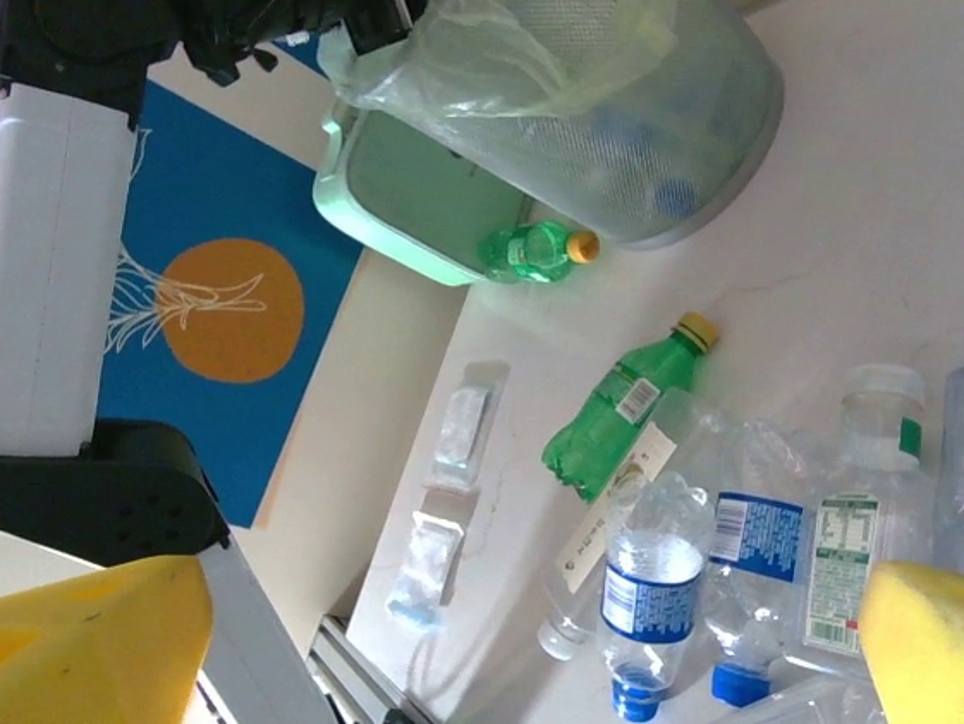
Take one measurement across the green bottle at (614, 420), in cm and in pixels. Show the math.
Real size ≈ 16.2 cm
Edge pixels: (561, 483), (703, 317)
Apparent size = √((703 - 561)² + (483 - 317)²) = 218 px
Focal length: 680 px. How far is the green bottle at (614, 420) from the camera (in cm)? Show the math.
Distance from the camera = focal length × real size / apparent size = 680 × 16.2 / 218 = 50.5 cm
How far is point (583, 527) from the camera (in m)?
0.47
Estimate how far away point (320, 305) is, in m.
0.81
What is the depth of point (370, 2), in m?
0.41
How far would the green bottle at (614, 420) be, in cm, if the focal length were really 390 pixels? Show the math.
Distance from the camera = focal length × real size / apparent size = 390 × 16.2 / 218 = 29.0 cm
